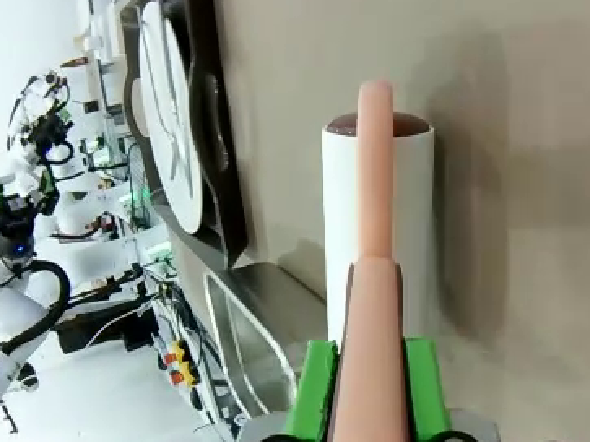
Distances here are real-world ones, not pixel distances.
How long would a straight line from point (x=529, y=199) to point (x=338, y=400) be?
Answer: Straight line: 4.5 in.
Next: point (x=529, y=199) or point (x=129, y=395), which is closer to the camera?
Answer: Point (x=529, y=199) is nearer the lens.
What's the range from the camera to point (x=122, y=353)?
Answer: Roughly 190.2 in from the viewpoint.
